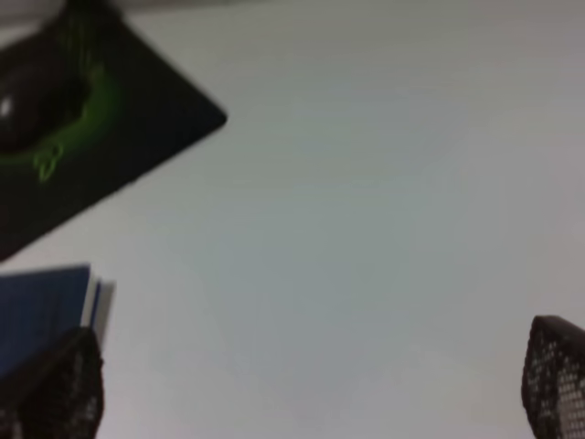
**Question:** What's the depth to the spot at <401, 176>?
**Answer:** 48.0 centimetres

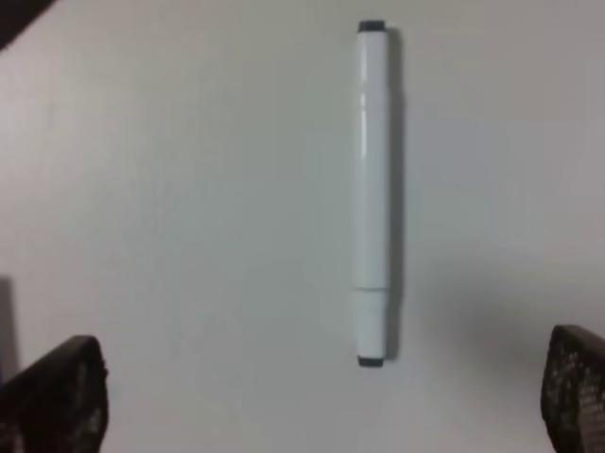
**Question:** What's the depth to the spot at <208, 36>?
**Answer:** 26.6 centimetres

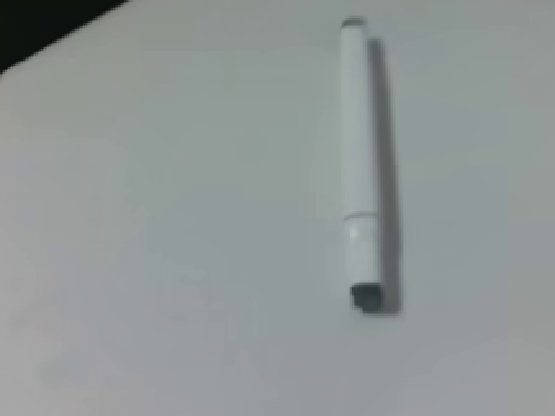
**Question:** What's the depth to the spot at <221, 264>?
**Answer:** 42.9 centimetres

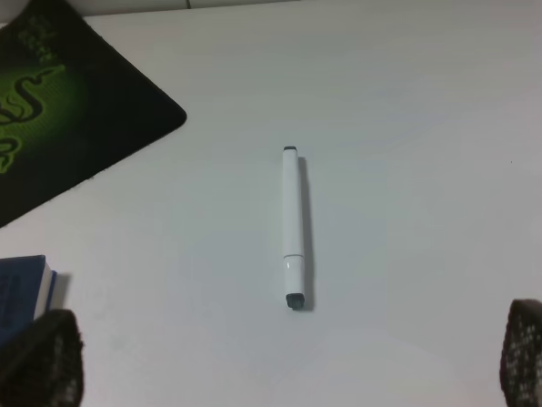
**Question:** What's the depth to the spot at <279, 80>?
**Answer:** 57.7 centimetres

